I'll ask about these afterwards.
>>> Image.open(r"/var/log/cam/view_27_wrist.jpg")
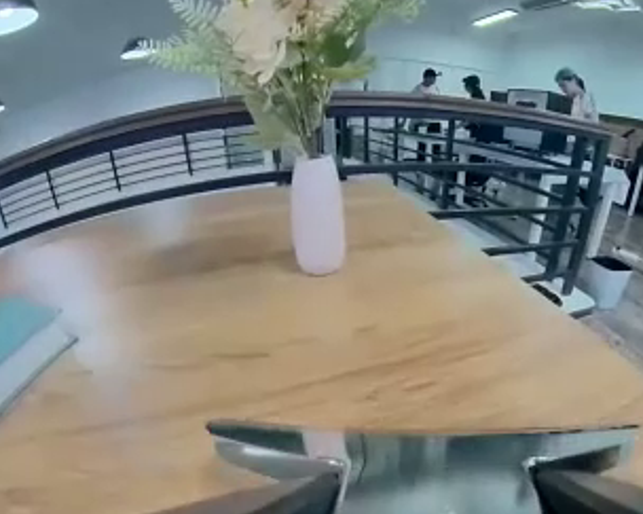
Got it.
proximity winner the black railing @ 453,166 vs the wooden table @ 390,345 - the wooden table
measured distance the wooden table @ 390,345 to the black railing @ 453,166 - 100.6 centimetres
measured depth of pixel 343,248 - 37.3 centimetres
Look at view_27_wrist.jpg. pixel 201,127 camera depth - 92.6 centimetres
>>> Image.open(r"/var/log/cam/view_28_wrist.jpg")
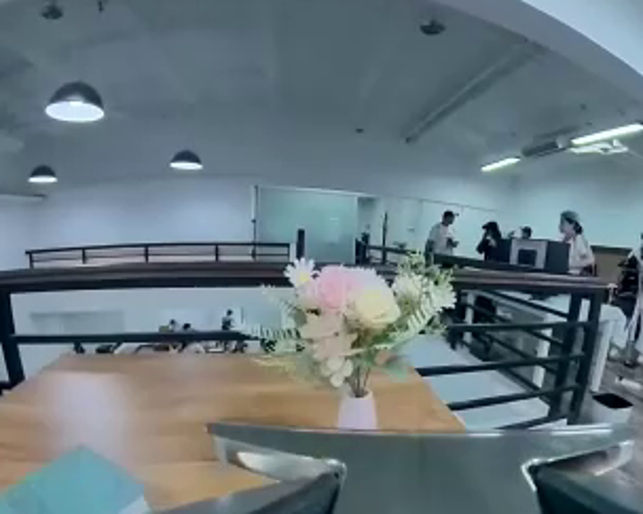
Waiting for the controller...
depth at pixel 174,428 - 51.8 centimetres
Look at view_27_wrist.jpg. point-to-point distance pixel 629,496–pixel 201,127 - 106.2 centimetres
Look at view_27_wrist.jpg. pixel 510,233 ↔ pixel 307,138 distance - 197.3 centimetres
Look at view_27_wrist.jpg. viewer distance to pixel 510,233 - 185.5 centimetres
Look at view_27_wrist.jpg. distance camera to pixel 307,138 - 31.3 centimetres
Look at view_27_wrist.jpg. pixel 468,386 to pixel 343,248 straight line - 22.1 centimetres
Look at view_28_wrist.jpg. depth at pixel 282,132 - 554.7 centimetres
